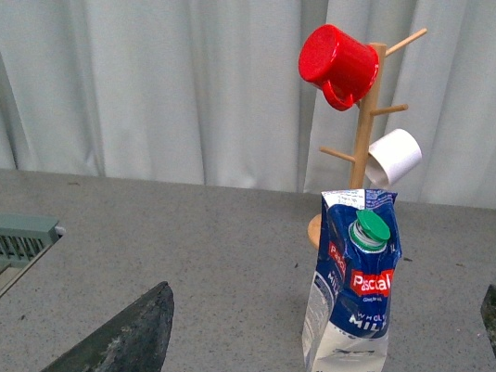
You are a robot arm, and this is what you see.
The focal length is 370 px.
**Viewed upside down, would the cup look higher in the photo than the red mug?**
yes

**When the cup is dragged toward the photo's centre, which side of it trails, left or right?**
right

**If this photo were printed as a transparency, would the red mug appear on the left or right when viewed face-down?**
left

